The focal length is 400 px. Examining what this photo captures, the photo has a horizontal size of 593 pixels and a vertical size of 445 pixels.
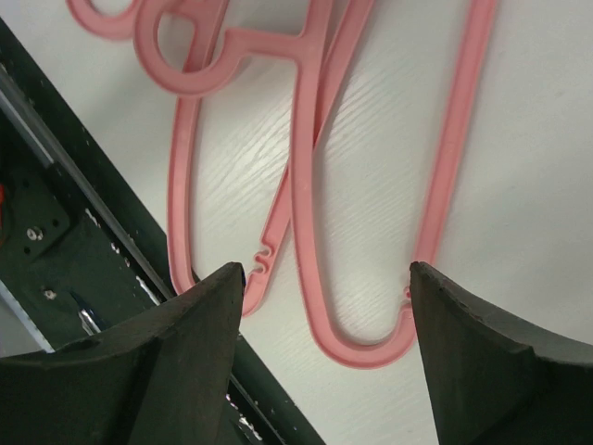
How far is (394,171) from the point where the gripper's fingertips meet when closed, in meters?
0.140

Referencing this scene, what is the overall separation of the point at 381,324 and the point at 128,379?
0.242 metres

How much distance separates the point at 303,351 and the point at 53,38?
311mm

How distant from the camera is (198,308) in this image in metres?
0.101

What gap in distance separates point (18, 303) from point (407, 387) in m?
0.343

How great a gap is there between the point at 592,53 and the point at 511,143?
2.65 inches

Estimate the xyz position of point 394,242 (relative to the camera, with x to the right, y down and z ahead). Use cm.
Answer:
(6.8, 1.4, 27.4)

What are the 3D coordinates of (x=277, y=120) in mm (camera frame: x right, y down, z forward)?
(-13, -72, 285)

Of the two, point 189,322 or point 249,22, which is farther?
point 249,22

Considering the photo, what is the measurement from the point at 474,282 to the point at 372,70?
15.8 cm

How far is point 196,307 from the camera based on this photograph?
10.1 centimetres

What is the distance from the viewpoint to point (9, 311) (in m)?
0.380

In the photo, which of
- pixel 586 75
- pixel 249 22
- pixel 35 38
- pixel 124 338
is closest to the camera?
pixel 124 338

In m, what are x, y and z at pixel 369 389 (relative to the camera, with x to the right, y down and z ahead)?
(0.055, 0.126, 0.298)

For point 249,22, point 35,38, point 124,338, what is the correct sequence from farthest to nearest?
1. point 35,38
2. point 249,22
3. point 124,338

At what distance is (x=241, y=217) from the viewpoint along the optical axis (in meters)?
0.304

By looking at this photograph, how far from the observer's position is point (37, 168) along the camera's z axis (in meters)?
0.340

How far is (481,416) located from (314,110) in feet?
0.726

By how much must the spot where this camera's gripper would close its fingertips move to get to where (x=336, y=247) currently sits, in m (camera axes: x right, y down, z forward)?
(0.018, 0.000, 0.137)

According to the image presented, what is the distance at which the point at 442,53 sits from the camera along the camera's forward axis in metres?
0.247

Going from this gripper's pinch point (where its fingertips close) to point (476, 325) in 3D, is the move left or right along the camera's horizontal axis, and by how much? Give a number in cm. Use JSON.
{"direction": "right", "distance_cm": 2.8}

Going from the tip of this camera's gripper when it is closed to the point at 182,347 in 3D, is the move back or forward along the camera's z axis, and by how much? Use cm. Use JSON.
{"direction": "back", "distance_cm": 5.9}

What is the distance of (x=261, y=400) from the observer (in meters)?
0.327

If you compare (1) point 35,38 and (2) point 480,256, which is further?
(1) point 35,38

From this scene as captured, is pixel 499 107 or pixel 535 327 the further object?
pixel 499 107

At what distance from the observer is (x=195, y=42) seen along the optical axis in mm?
288

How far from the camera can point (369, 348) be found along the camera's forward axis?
29.1 cm
